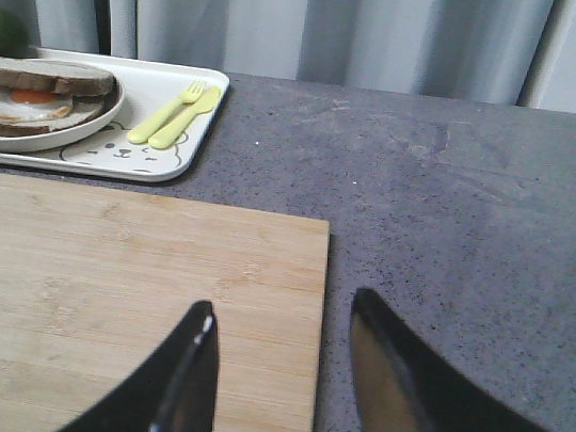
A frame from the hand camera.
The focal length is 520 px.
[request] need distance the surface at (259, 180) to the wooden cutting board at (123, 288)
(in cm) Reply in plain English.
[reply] About 19.0 centimetres.
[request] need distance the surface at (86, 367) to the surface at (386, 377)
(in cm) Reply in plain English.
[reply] About 25.7 centimetres.
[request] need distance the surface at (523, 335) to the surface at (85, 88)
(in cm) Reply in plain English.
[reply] About 44.4 centimetres.
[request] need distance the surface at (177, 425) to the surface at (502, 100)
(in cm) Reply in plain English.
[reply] About 73.3 centimetres.
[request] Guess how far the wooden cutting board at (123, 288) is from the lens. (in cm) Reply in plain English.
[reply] 34.8 centimetres or so.
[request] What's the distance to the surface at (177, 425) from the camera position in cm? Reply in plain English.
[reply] Looks like 7.4 centimetres.
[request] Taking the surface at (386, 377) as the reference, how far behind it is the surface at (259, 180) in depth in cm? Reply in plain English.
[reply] Around 41.6 centimetres deeper.
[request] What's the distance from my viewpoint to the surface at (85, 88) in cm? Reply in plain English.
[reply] Somewhere near 51.8 centimetres.
